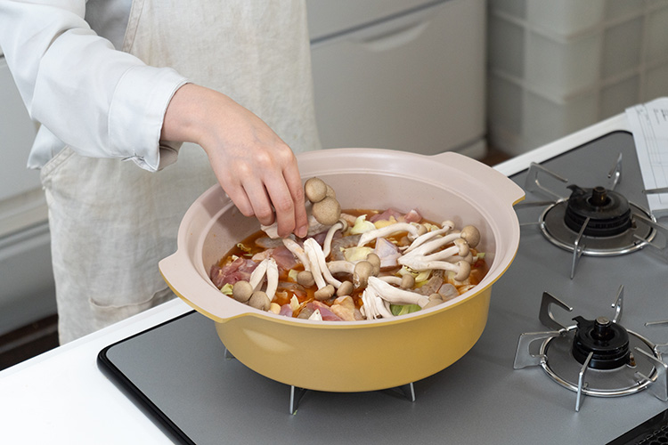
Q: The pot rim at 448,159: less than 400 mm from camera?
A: No.
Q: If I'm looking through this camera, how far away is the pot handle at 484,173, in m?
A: About 0.994 m from the camera.
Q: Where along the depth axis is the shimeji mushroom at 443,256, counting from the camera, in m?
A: Estimated at 0.960 m.
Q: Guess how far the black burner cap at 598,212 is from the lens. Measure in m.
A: 1.084 m or so.
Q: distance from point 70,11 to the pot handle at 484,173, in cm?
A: My estimate is 37.8 cm.
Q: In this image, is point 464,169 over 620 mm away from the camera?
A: Yes.
